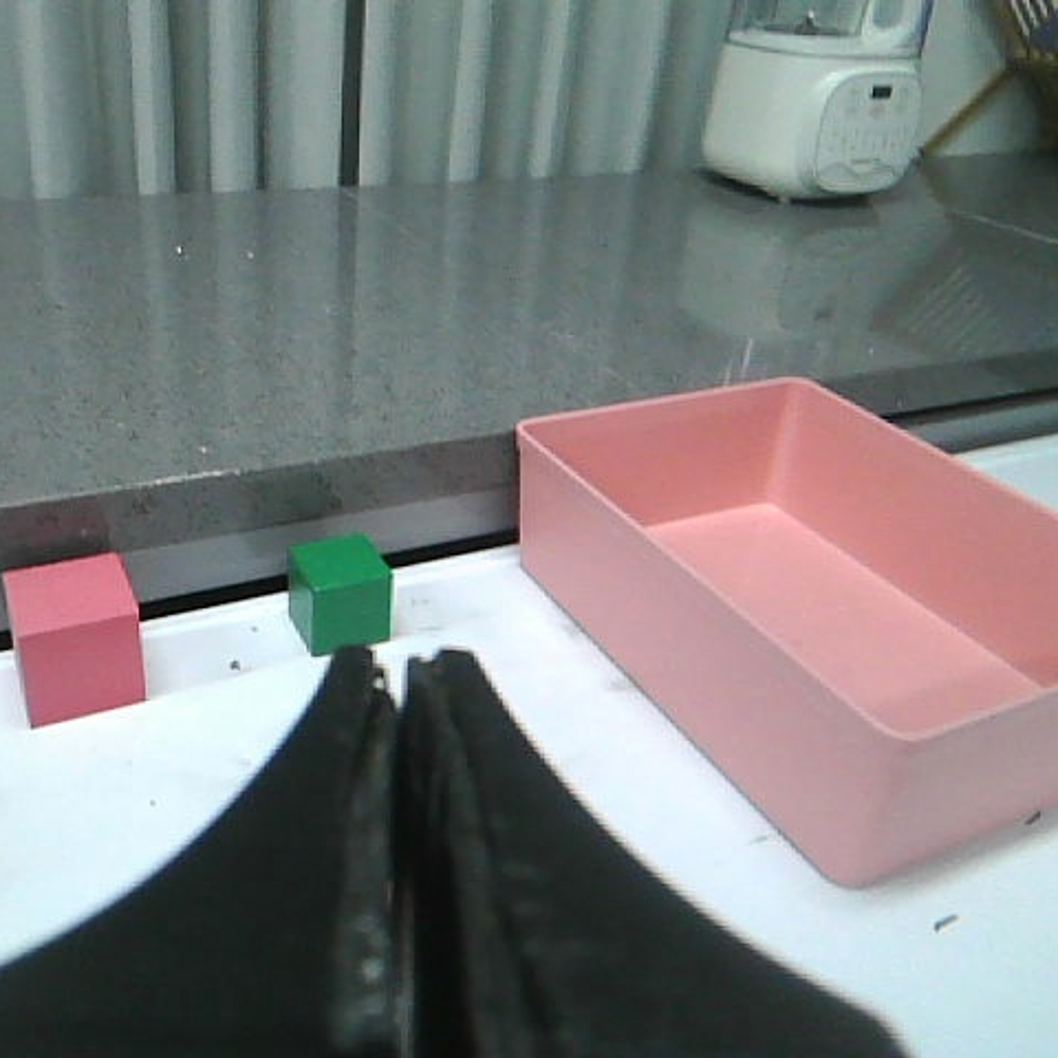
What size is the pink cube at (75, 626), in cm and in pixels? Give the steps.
Real size: about 8.0 cm
Opposite edges: (63, 562), (93, 711)
Size in the image = sqrt((93 - 63)^2 + (711 - 562)^2) = 152 px
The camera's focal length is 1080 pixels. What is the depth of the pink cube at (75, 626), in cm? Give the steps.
Depth = focal length * real size / size in the image = 1080 * 8.0 / 152 = 56.8 cm
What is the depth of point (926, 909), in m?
0.48
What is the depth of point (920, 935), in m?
0.47
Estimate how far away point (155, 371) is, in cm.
73.0
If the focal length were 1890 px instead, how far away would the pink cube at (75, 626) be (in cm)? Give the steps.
Depth = focal length * real size / size in the image = 1890 * 8.0 / 152 = 99.5 cm
